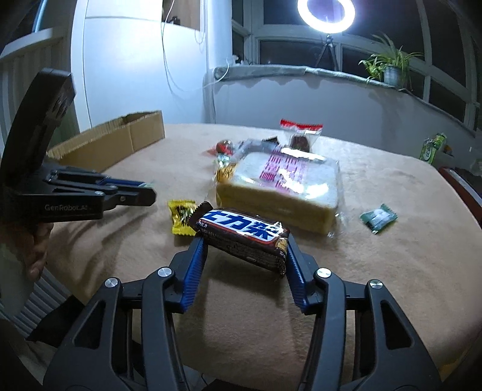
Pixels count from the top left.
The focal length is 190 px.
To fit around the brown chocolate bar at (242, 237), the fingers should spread 2.6 cm.
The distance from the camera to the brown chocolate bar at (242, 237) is 10.1 cm.
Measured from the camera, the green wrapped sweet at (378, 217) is 14.7 cm away.
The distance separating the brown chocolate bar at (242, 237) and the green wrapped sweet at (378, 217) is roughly 14.4 cm.
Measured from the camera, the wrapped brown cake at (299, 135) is 21.7 cm away.
